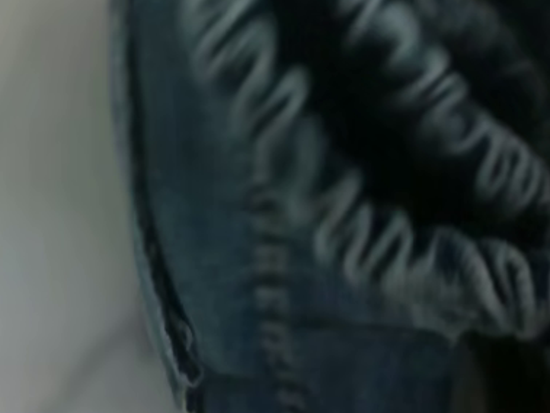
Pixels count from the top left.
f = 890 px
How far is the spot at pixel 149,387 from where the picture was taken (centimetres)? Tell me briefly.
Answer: Roughly 34.4 centimetres.
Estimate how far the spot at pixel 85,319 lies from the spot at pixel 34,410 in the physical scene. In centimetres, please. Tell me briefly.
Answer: Somewhere around 3.7 centimetres.
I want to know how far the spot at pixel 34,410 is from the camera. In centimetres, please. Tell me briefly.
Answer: 31.8 centimetres from the camera.
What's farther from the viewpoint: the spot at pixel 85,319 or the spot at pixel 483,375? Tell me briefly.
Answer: The spot at pixel 85,319, by depth.
